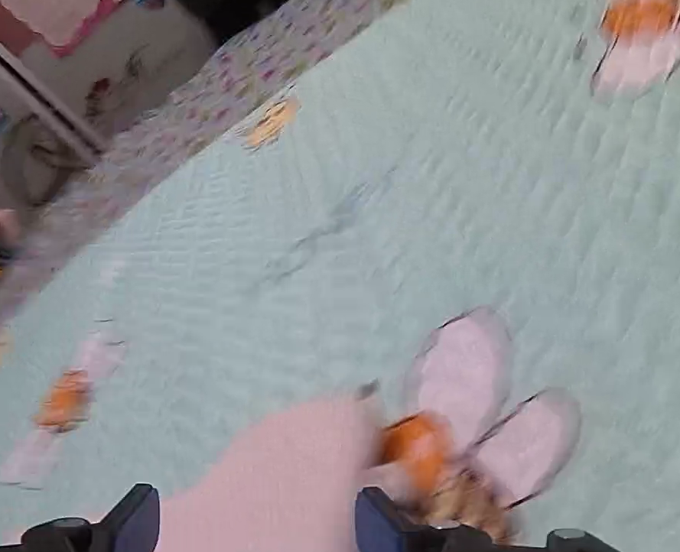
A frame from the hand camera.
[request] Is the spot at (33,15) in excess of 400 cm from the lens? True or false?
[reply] False.
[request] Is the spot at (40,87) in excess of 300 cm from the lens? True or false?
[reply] False.
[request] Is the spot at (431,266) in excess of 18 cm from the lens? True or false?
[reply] True.
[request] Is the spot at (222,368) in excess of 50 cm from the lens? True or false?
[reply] False.
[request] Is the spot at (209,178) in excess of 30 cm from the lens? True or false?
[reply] True.
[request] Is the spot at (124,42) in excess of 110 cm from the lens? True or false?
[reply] True.
